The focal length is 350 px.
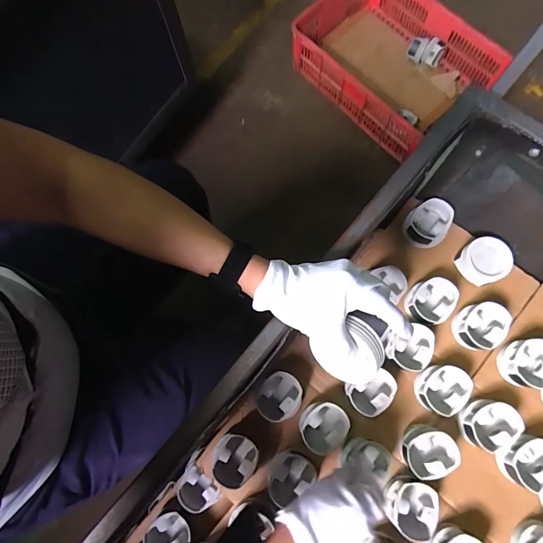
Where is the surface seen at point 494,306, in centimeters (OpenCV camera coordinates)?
(36.5, 5.8, 56.7)

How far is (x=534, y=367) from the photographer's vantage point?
551 millimetres

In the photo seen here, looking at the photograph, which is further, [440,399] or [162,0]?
[162,0]

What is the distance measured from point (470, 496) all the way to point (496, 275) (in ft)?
1.175

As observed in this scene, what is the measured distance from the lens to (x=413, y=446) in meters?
0.535

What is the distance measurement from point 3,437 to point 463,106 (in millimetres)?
620

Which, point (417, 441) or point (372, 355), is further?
point (417, 441)

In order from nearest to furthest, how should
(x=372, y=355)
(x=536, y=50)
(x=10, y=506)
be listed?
(x=372, y=355) → (x=10, y=506) → (x=536, y=50)

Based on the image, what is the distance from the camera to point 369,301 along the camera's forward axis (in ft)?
1.101

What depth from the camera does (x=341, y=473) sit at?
1.448 ft

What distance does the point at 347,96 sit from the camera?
1.195 metres

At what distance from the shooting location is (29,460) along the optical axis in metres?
0.386

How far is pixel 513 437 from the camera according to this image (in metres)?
0.527

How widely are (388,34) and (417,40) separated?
0.170 meters

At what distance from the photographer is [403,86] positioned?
135.2 cm

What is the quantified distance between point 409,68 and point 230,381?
1.382m

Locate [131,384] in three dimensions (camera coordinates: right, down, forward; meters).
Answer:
(-0.193, 0.157, 0.479)

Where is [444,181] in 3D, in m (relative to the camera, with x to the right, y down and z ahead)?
(0.294, -0.150, 0.597)

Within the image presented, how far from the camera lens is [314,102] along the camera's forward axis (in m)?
1.251

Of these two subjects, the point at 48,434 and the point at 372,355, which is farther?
the point at 48,434

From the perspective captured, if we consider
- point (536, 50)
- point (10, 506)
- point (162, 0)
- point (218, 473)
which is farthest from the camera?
point (162, 0)

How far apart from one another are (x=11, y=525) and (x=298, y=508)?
338 millimetres

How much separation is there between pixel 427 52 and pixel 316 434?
1.284m
